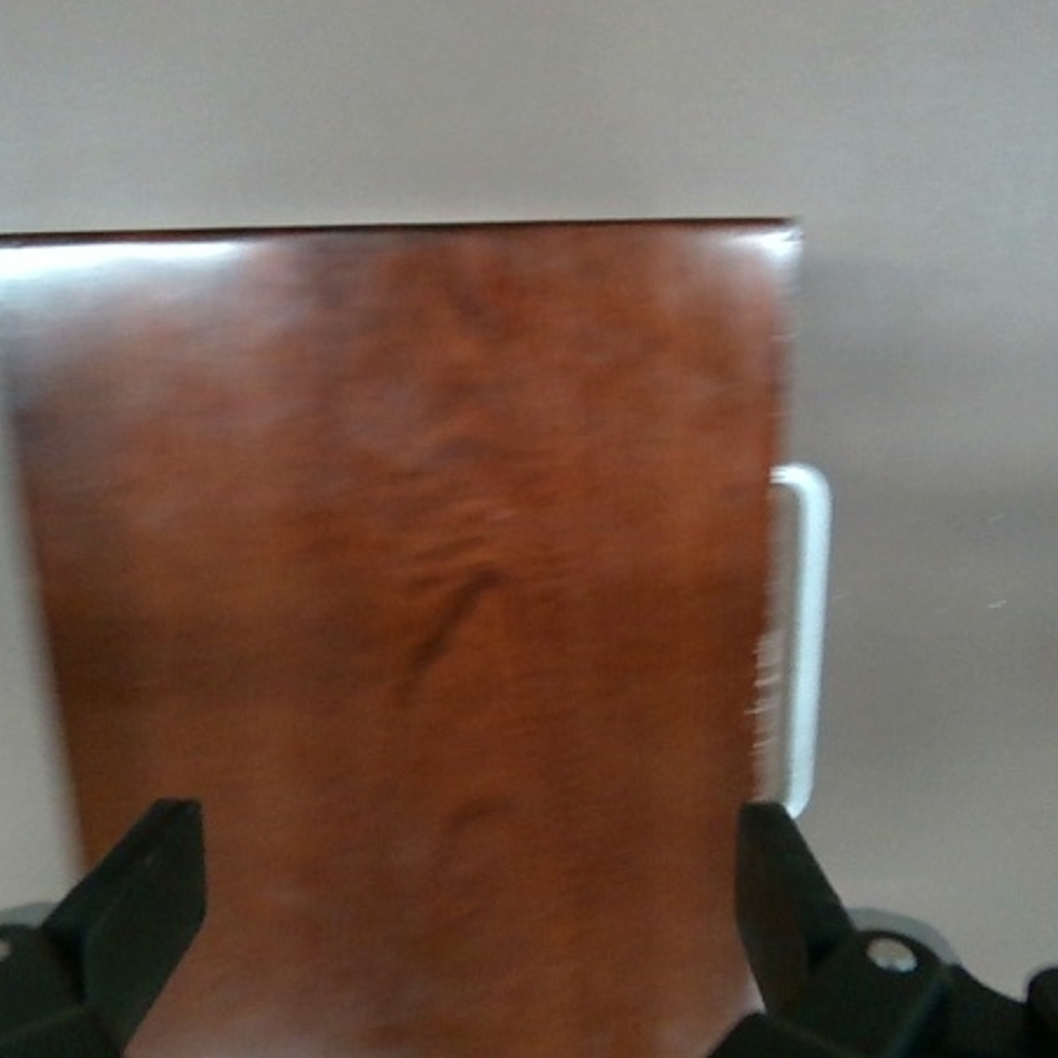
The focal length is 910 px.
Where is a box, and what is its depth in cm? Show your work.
Location: (404, 611)
Edge pixels: (45, 639), (763, 639)
Size in pixels = 763 - 45 = 718 px
True size ~ 25.0 cm
Depth = focal length * true size / size in pixels = 910 * 25.0 / 718 = 31.7 cm
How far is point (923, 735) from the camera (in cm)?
56.8
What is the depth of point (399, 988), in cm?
35.2
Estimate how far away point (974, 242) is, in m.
0.50
